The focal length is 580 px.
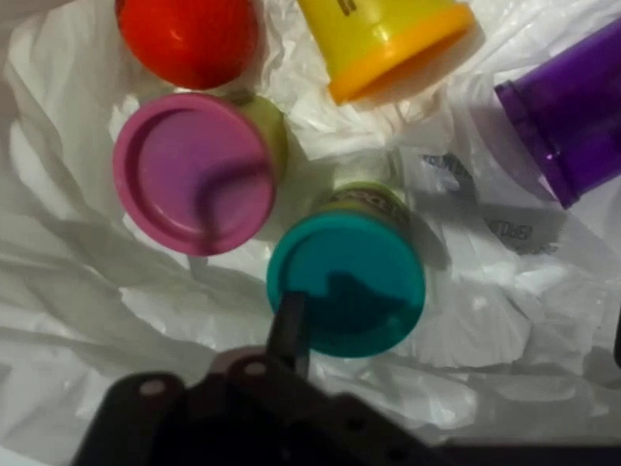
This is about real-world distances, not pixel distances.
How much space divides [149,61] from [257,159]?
48mm

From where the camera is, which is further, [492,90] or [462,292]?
[462,292]

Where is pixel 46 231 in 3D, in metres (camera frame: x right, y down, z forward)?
(-0.085, -0.001, 0.194)

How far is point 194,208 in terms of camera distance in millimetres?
186

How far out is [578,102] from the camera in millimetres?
164

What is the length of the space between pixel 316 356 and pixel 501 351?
2.99 inches

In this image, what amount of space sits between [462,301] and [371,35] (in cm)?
11.5

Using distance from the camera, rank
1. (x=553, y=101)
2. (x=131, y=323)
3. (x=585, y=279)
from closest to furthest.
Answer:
(x=553, y=101) → (x=131, y=323) → (x=585, y=279)

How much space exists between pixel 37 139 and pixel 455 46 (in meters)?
0.139

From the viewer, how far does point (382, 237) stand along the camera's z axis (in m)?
0.174

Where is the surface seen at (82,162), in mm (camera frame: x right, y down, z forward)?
(-81, -25, 215)

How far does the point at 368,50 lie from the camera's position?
0.162 metres

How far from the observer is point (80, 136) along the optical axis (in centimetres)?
21.3

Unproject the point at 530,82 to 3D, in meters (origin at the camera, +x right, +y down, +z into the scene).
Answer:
(0.068, -0.046, 0.172)

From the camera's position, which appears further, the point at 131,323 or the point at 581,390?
the point at 581,390

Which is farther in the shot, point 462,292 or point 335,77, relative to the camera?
point 462,292

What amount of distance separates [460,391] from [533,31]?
14.0cm

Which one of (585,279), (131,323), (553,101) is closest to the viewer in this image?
(553,101)

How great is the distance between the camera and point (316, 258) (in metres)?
0.184

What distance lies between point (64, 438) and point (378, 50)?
13.5cm

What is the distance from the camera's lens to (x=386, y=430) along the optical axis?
89mm

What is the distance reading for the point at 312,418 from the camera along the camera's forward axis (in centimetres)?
9.3

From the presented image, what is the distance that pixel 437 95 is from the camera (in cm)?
19.4
